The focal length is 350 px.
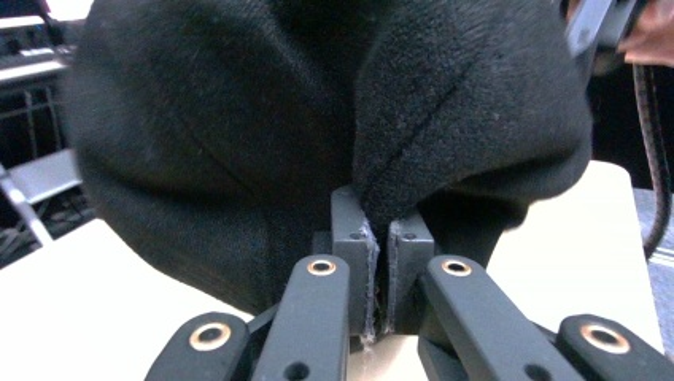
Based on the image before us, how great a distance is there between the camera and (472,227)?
4.24 inches

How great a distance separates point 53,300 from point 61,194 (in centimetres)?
181.3

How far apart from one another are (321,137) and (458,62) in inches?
2.14

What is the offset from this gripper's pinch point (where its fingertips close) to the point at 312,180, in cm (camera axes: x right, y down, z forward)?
(-1.8, -1.1, 0.4)

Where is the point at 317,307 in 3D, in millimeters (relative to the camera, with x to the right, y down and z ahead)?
(-3, 20, 60)

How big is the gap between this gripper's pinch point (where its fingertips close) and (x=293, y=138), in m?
0.038

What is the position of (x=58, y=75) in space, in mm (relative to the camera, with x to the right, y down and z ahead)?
(-754, -312, 923)

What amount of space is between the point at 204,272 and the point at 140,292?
0.265 m

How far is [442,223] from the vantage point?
10.9 cm

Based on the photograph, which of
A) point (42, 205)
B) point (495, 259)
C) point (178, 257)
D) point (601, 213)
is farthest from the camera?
point (42, 205)

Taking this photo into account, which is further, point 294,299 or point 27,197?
point 27,197

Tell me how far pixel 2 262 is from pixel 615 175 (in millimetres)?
2042

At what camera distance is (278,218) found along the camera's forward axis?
129 mm

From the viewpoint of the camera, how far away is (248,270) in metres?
0.131

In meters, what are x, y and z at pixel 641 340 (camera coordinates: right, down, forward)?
(0.047, 0.023, 0.053)

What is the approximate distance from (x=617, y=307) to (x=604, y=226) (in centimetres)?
12.6

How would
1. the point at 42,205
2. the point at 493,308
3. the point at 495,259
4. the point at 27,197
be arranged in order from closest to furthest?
1. the point at 493,308
2. the point at 495,259
3. the point at 27,197
4. the point at 42,205

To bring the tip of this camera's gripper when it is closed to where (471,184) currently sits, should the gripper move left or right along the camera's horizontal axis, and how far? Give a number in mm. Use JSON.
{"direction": "right", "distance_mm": 26}

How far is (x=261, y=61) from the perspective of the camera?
0.107 meters

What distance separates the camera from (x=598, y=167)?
0.497 meters

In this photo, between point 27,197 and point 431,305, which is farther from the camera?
point 27,197

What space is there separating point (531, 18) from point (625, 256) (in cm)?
38.3

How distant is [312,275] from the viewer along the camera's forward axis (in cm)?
6.8

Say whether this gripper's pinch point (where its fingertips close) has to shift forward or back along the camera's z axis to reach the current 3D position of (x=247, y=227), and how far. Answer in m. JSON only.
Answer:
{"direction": "forward", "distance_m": 0.024}

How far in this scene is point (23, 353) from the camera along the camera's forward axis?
0.296 m

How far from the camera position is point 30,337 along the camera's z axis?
310 mm
